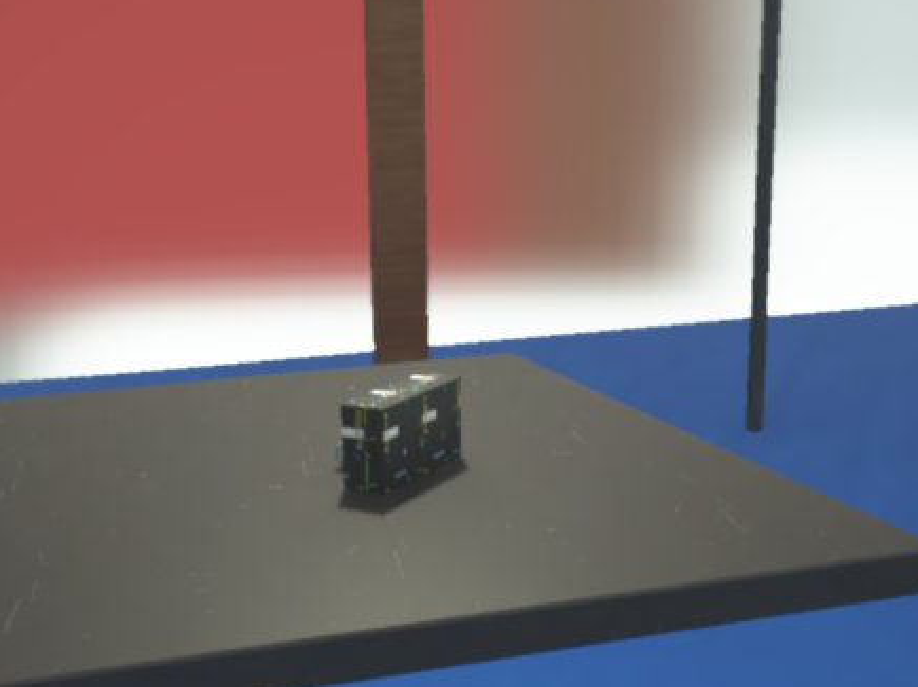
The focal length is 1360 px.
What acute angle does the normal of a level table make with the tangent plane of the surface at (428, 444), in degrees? 0
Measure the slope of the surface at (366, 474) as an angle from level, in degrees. 90
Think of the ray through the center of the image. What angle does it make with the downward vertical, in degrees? 79
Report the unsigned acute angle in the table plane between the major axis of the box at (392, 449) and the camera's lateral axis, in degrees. 62
